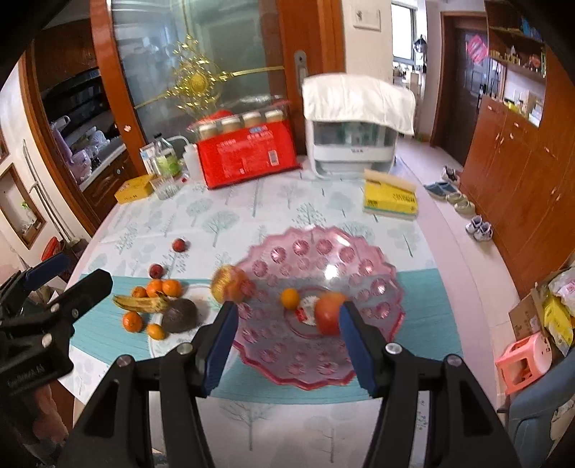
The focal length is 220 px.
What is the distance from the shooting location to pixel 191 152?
635mm

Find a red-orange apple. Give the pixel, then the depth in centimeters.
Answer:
(329,313), 30.1 centimeters

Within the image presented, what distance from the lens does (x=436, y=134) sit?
7.548 feet

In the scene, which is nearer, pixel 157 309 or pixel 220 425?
pixel 220 425

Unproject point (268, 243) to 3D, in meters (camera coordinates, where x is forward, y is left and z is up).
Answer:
(0.392, 0.036, 0.007)

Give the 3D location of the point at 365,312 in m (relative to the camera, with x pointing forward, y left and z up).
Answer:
(0.329, -0.125, -0.105)

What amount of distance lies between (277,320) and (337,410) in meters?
0.180

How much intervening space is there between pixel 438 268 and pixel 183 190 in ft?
2.534

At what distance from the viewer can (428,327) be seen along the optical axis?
1.034ft

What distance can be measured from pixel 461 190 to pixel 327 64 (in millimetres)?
2034

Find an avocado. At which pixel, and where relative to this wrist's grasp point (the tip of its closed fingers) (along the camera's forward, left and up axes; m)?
(180,315), offset (0.202, 0.187, -0.080)

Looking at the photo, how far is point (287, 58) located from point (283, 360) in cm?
77.2

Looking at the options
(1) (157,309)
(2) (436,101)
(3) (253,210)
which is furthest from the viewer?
(2) (436,101)

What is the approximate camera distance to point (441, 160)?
215.1 centimetres

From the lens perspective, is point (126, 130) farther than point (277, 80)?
Yes

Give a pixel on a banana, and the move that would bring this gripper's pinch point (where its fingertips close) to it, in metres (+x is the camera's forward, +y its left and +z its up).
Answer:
[142, 303], offset (0.230, 0.294, -0.076)

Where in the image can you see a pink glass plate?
(316,259)

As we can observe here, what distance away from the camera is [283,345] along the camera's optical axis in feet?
1.030

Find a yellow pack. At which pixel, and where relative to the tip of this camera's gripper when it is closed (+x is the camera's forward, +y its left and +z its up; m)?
(390, 198), offset (0.337, -0.238, 0.151)

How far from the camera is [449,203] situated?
5.278ft

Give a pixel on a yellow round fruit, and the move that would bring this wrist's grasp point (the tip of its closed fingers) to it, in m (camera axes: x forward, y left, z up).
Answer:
(228, 283), offset (0.209, 0.096, -0.020)

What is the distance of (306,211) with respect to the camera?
1.759ft

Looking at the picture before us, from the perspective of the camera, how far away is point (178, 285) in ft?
1.292
